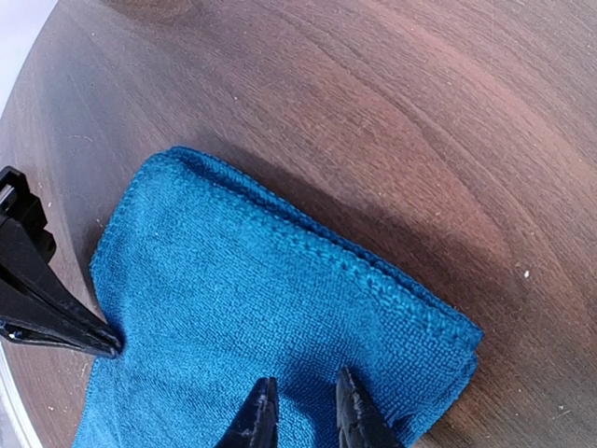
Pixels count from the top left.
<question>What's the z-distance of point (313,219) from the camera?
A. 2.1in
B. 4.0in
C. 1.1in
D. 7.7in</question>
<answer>B</answer>
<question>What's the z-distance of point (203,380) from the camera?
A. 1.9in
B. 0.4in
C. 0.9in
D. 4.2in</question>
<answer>D</answer>
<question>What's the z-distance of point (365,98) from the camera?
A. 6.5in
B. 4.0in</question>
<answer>B</answer>
